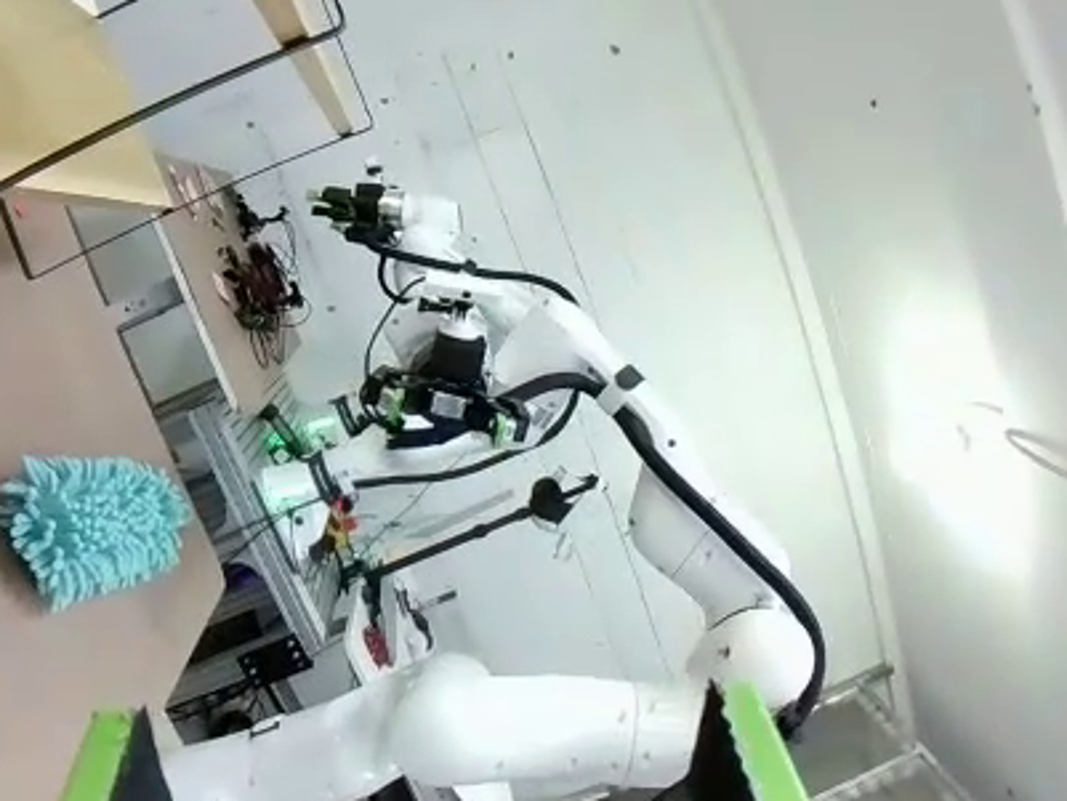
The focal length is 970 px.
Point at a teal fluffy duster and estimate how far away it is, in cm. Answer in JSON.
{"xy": [94, 525], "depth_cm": 70.9}
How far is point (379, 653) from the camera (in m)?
2.453
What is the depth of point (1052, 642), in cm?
259.4
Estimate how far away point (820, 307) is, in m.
3.608
